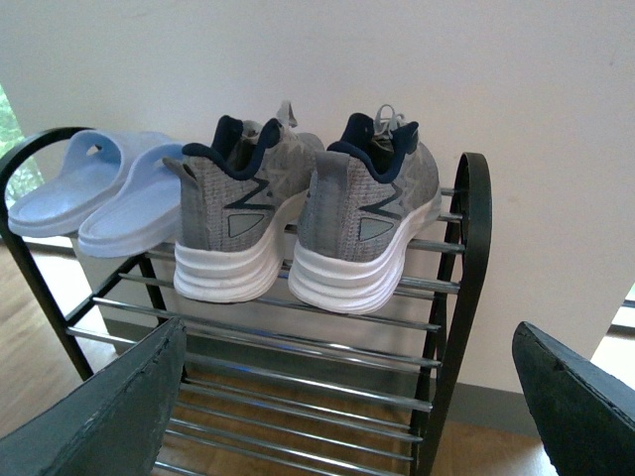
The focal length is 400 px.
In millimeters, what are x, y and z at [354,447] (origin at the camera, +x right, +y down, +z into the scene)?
(66, 367, 703)

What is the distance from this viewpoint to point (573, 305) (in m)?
0.57

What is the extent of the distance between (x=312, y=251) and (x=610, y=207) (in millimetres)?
424

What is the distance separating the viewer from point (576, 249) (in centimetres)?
52.6

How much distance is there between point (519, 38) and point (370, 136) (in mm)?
255

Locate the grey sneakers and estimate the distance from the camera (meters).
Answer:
[309,219], 0.300 meters

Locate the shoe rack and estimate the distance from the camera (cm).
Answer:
[466,298], 29.5 cm

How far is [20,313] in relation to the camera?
1.03 metres

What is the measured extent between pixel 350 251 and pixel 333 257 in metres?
0.01

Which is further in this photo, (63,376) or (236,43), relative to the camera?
(63,376)

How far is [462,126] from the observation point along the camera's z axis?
0.49 meters

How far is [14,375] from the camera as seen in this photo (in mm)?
883

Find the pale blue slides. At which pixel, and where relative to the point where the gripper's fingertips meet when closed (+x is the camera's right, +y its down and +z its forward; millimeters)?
[100,193], offset (-231, -73, 302)

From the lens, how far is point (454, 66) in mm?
458

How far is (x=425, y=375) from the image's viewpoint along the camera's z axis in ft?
2.01

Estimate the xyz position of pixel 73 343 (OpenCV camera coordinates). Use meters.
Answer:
(-0.349, 0.144, 0.560)

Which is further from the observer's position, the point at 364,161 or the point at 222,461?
the point at 222,461

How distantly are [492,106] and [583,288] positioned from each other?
0.962 ft

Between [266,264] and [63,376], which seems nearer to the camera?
[266,264]

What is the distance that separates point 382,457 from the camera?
71.4 cm
